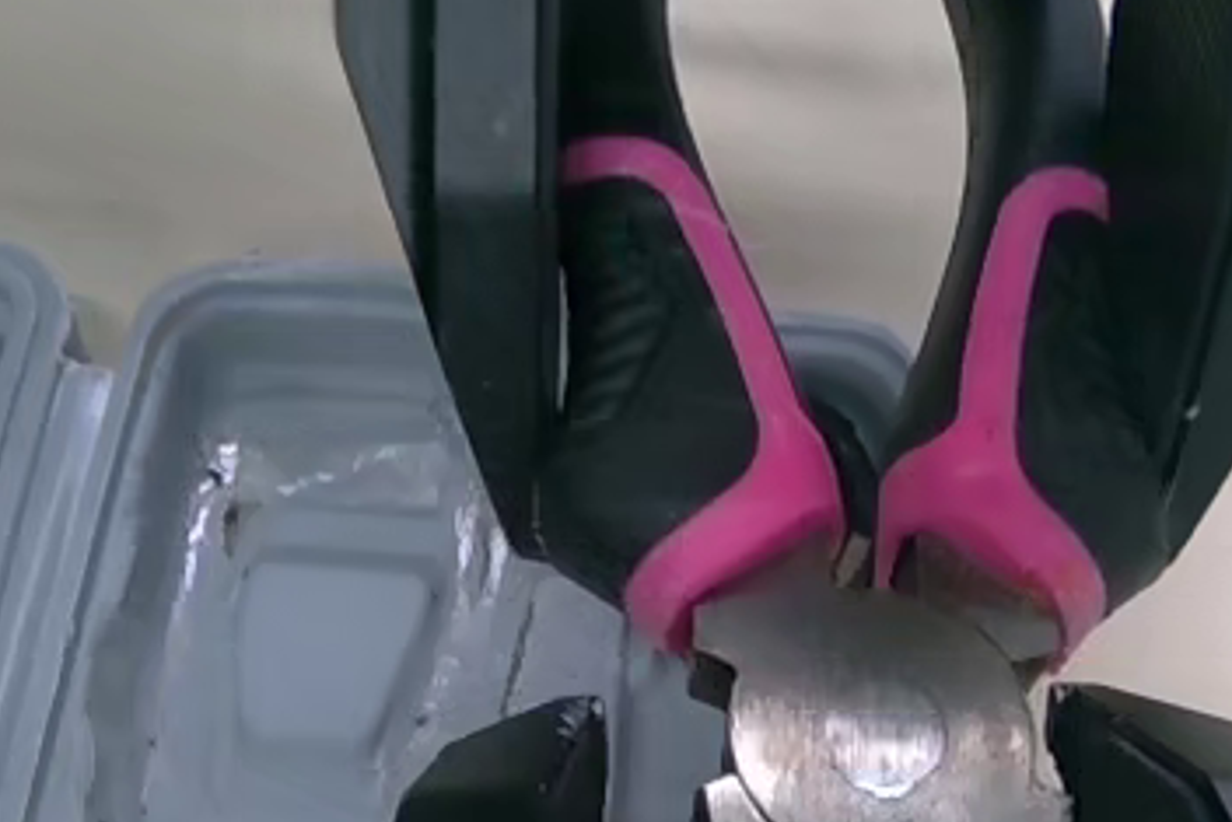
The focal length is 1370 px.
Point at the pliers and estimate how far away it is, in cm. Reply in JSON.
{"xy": [887, 820], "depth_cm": 9.3}
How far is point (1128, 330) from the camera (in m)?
0.11
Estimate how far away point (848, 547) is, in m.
0.10
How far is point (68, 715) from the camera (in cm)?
18.7
